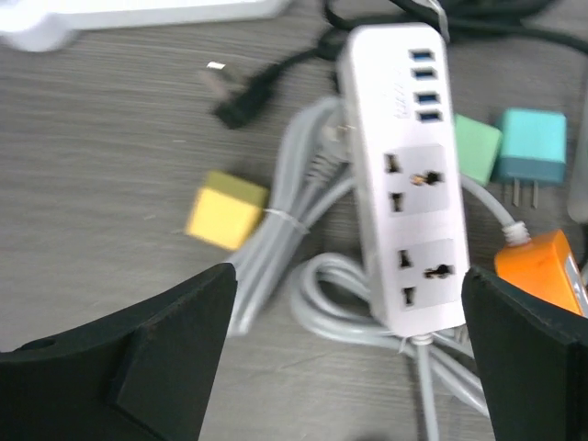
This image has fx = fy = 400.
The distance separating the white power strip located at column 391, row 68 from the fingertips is 106 mm.
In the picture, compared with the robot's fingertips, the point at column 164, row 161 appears higher.
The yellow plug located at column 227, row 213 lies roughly 129 mm from the fingertips.
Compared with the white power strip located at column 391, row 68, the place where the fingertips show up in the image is lower.
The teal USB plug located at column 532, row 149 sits 163 mm from the gripper's fingertips.
